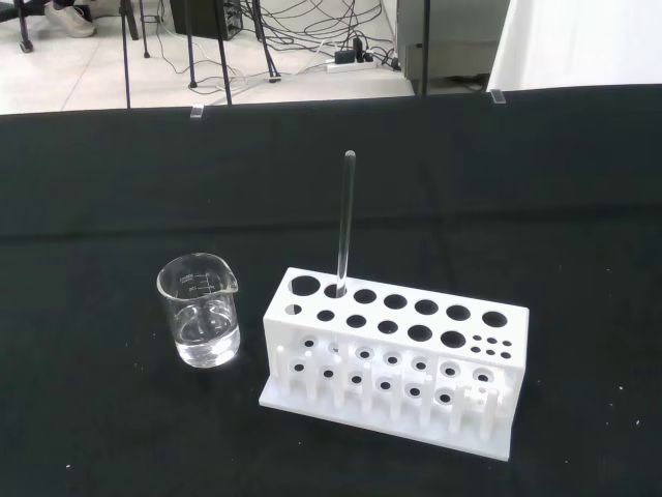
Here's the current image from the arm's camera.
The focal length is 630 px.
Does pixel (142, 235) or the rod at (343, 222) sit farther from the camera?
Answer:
pixel (142, 235)
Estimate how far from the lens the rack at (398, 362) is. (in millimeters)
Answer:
557 mm
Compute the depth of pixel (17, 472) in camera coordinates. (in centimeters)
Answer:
55.3 cm
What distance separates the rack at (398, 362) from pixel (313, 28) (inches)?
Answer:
115.0 in
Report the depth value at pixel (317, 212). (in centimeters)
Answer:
82.5 cm
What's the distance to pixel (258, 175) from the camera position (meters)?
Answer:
0.893 m
